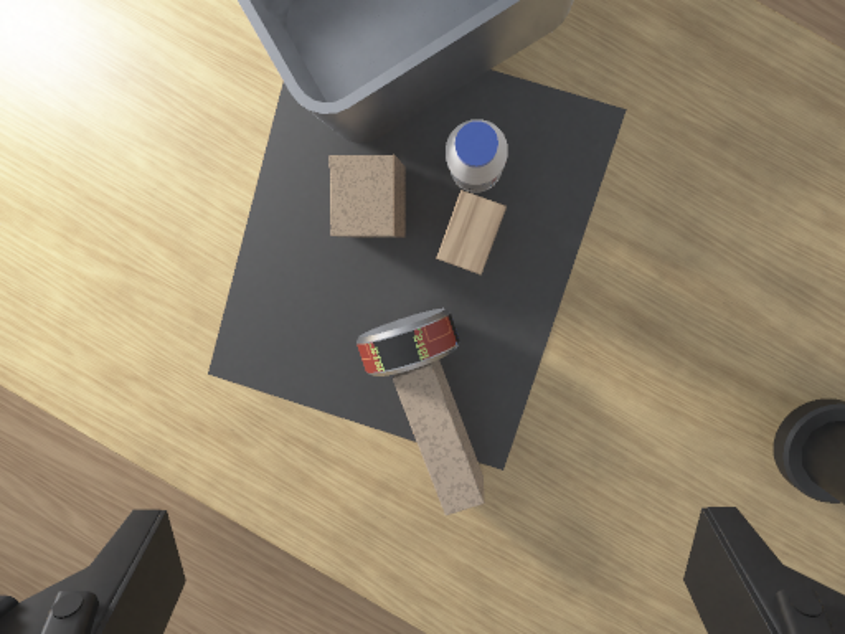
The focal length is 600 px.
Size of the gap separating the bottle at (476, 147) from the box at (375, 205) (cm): 4.0 cm
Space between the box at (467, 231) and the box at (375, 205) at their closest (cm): 4.0 cm
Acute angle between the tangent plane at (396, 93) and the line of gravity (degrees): 0°
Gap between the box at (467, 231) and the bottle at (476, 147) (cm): 1.1 cm
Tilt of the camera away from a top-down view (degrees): 9°
